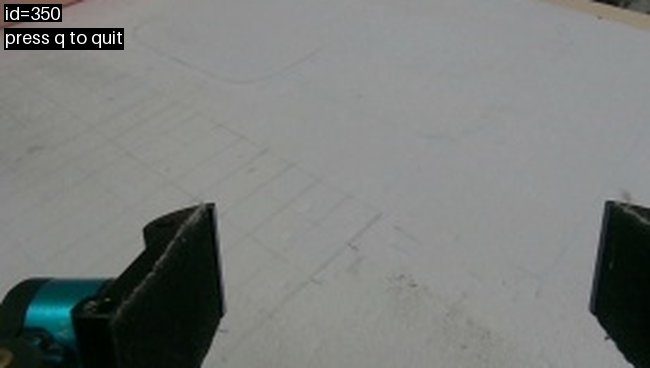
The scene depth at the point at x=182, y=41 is 39.0 cm.
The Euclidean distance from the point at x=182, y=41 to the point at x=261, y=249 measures 22.1 cm.
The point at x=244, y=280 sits 21.7 cm from the camera.
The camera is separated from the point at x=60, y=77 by 36.1 cm.
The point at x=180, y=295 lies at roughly 8.5 cm from the camera.
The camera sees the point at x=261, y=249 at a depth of 23.0 cm.
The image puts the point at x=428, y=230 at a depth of 23.1 cm.
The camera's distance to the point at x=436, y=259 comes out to 21.8 cm.
